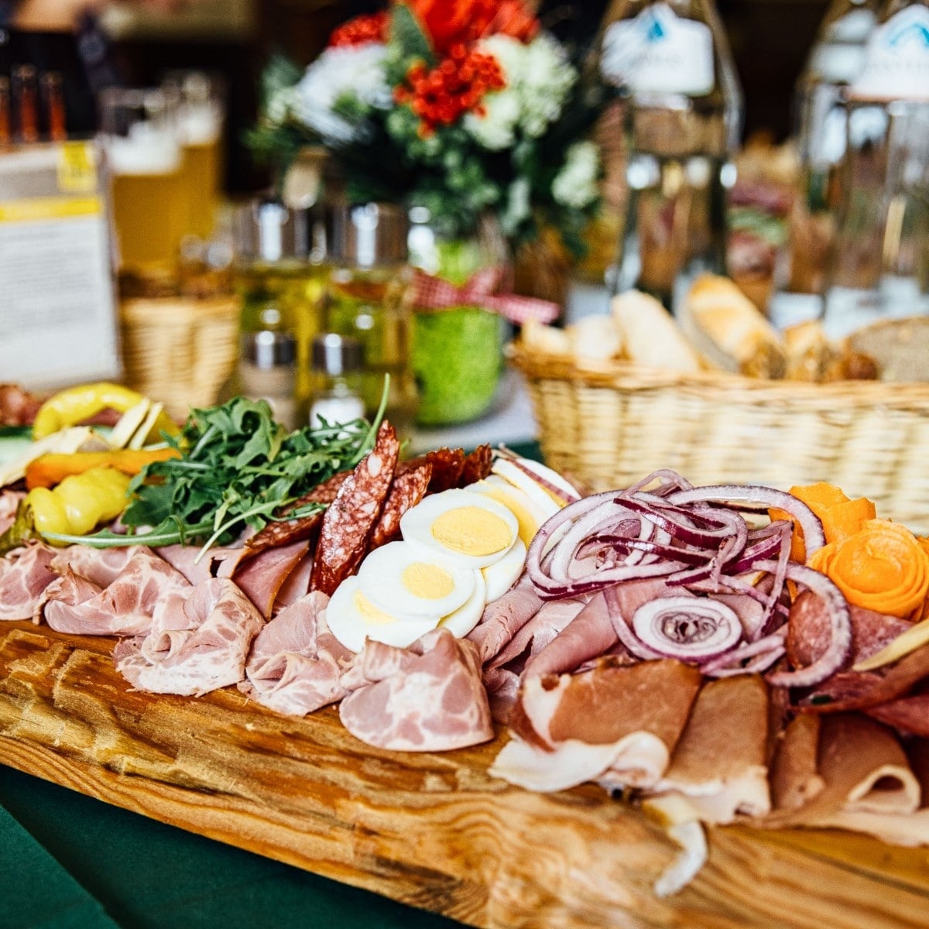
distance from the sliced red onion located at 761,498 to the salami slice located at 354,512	6.6 inches
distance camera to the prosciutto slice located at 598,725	24.0 inches
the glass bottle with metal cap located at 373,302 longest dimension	5.5 inches
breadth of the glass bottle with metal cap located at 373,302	2.0 inches
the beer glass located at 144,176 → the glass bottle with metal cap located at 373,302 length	13.3 inches
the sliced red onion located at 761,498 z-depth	26.9 inches
